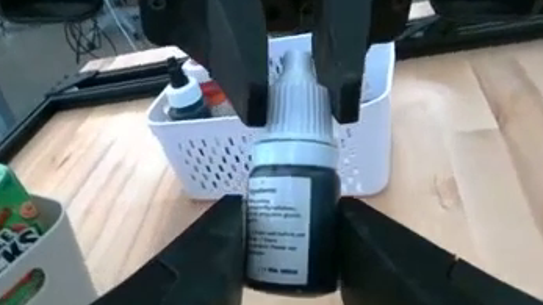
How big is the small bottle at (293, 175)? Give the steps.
Real size ~ 5.0 cm
Edges: (290, 294), (298, 52)
Size in pixels = sqrt((298 - 290)**2 + (294 - 52)**2) = 242 px
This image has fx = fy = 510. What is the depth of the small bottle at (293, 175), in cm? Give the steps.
Depth = focal length * real size / size in pixels = 510 * 5.0 / 242 = 10.5 cm
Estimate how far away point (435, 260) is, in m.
0.074
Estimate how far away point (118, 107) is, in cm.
68.0
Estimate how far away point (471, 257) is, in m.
0.323
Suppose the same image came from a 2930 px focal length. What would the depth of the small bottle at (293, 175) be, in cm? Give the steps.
Depth = focal length * real size / size in pixels = 2930 * 5.0 / 242 = 60.5 cm
